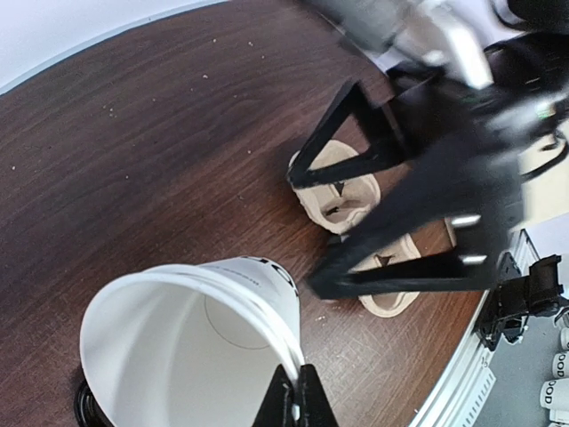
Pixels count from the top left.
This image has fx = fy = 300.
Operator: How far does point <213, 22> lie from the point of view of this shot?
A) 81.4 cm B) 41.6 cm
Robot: B) 41.6 cm
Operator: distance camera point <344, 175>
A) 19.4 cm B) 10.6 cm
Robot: A) 19.4 cm
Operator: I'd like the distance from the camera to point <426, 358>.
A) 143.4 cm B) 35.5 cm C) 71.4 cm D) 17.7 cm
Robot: B) 35.5 cm
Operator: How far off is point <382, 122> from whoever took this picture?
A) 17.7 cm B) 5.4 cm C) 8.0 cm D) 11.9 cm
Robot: A) 17.7 cm
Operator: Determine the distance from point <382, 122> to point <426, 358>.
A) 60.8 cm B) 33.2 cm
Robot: B) 33.2 cm
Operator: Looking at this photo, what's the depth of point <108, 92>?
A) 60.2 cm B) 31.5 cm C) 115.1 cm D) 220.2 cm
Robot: B) 31.5 cm
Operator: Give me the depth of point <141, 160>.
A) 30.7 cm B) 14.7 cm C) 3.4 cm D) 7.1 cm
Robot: A) 30.7 cm
